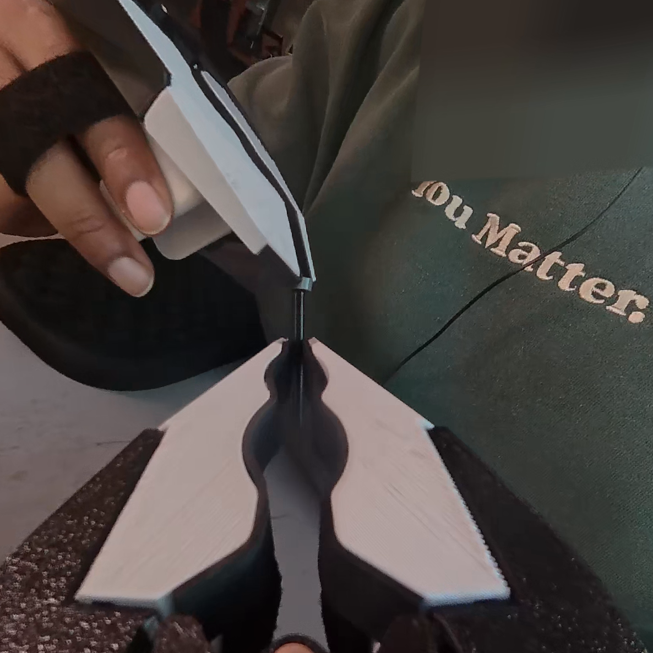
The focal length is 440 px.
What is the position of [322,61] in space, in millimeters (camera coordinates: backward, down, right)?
(-346, -183, -5)

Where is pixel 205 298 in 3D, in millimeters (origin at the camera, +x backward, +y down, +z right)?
(-321, -18, -88)

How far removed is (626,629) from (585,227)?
0.187 metres

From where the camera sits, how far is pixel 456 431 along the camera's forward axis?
0.207 metres

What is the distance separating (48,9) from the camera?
0.506ft

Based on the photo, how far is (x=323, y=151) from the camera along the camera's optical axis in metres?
0.339

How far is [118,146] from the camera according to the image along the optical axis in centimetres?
14.4

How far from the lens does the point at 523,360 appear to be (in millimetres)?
204

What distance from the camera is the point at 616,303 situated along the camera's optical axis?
0.195 m

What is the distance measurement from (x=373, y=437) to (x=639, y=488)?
0.149m

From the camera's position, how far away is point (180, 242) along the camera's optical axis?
0.186 meters

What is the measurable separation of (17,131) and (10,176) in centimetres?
1.3

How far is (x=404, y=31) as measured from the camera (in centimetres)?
29.5

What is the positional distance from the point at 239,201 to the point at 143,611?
4.47 inches

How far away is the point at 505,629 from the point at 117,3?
0.557 ft

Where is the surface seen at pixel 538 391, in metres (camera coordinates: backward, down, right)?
(-0.197, 0.030, 0.093)

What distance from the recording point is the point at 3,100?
136 millimetres
